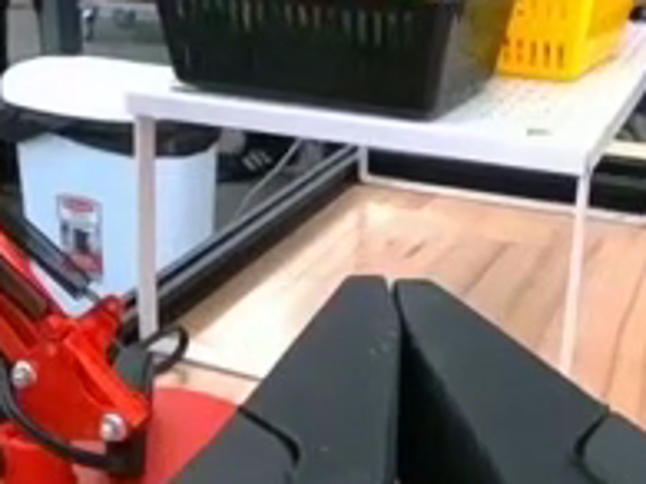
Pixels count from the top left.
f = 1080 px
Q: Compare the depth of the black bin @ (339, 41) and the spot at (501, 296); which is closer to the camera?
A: The black bin @ (339, 41).
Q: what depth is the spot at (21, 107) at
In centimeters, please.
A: Approx. 198.1 centimeters.
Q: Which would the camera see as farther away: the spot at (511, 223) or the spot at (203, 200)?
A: The spot at (203, 200).
